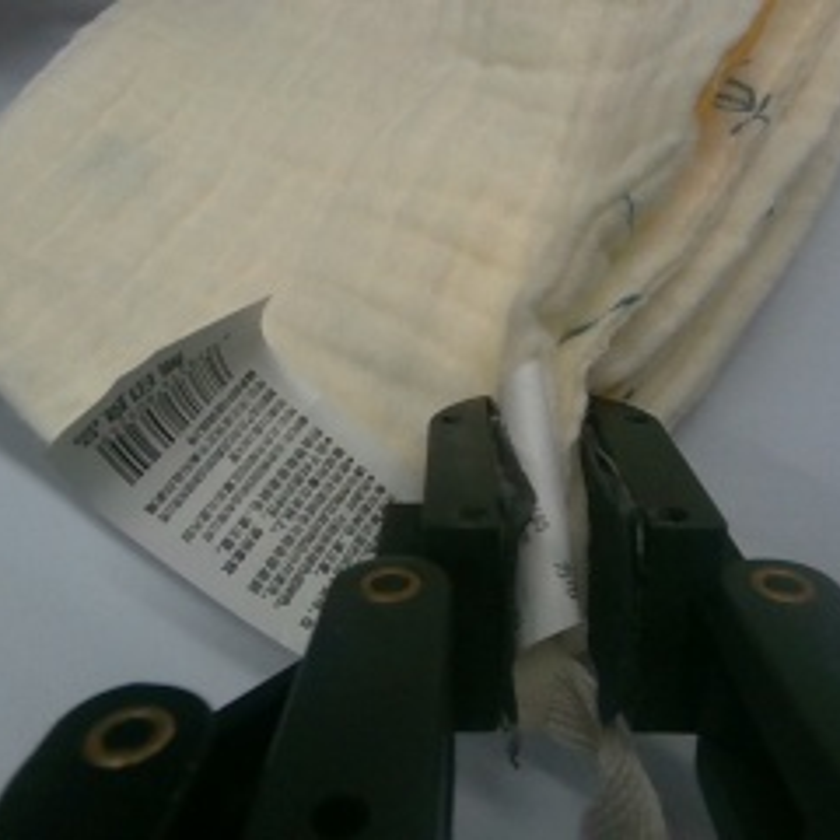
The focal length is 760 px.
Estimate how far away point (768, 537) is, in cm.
12.5
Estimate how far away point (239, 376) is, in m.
0.146
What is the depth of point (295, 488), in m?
0.135
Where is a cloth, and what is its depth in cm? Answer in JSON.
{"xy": [432, 194], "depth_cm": 16.7}
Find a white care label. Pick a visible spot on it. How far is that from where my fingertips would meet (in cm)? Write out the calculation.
Where the fingertips would meet: at (530, 478), depth ≈ 11.2 cm
White care label: at (229, 474), depth ≈ 13.5 cm
Ahead = object depth − fingertip depth = 13.5 − 11.2 = 2.3 cm
Right of the fingertips ≈ -5.2 cm
Down from the fingertips ≈ 0.1 cm
Straight-line distance = √(ahead² + right² + down²) = √(2.3² + (-5.2)² + 0.1²) = 5.7 cm
